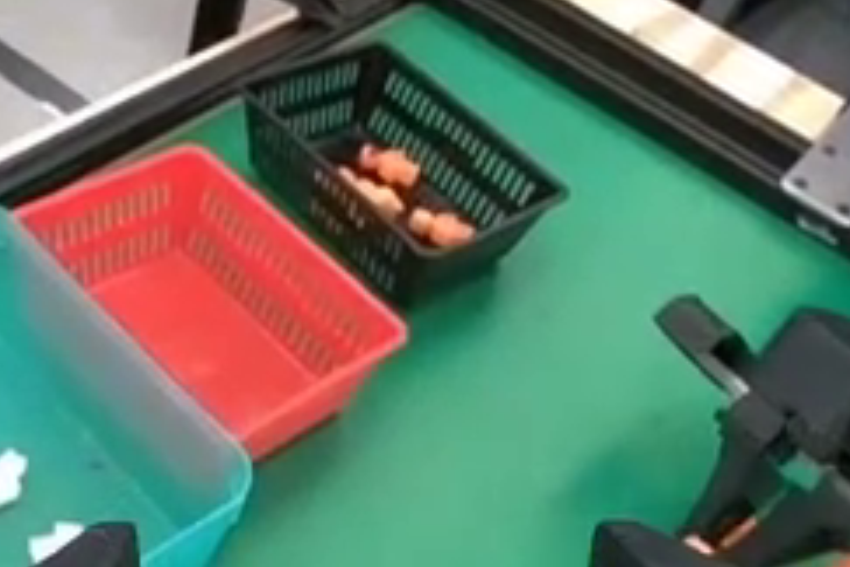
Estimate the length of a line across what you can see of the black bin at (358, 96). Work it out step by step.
Real span ≈ 16.2 cm
Opposite edges: (283, 74), (496, 261)
Apparent span = √((496 - 283)² + (261 - 74)²) = 283 px
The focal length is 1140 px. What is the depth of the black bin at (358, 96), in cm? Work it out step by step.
Depth = focal length · real span / apparent span = 1140 · 16.2 / 283 = 65.3 cm
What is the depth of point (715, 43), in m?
0.841
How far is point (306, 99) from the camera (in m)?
0.650
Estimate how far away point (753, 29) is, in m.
2.499
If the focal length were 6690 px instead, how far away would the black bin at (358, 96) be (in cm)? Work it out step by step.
Depth = focal length · real span / apparent span = 6690 · 16.2 / 283 = 383.0 cm
